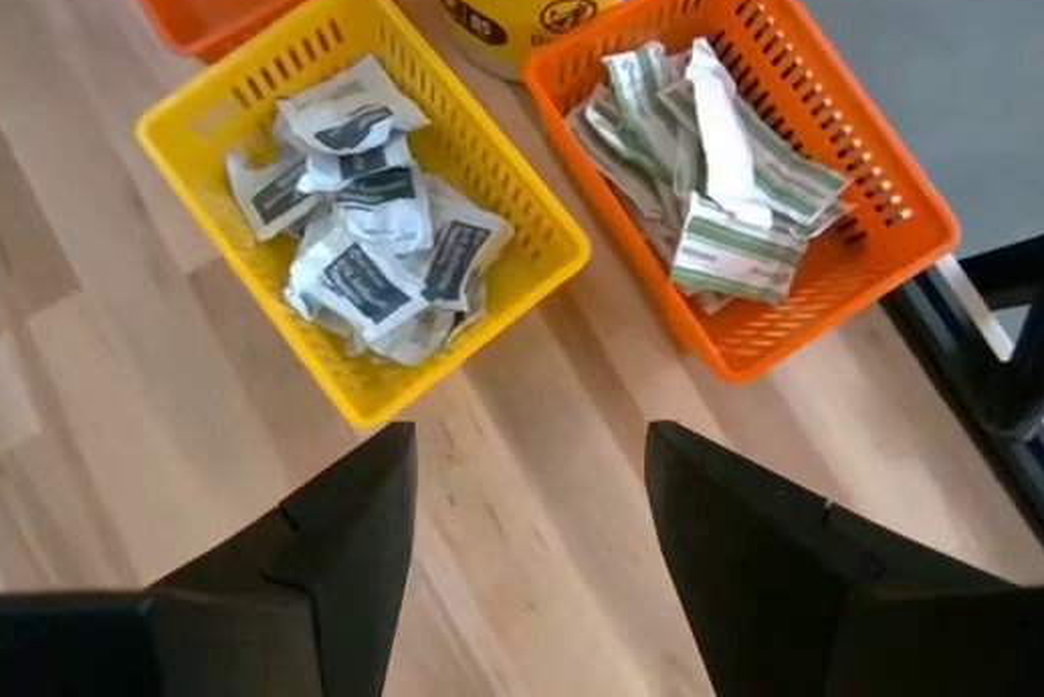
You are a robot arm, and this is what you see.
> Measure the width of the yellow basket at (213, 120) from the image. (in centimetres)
about 15 centimetres
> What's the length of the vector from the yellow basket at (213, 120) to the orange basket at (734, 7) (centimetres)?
about 23 centimetres
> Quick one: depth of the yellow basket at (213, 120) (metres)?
about 0.27 metres
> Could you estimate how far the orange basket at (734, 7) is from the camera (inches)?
about 11 inches
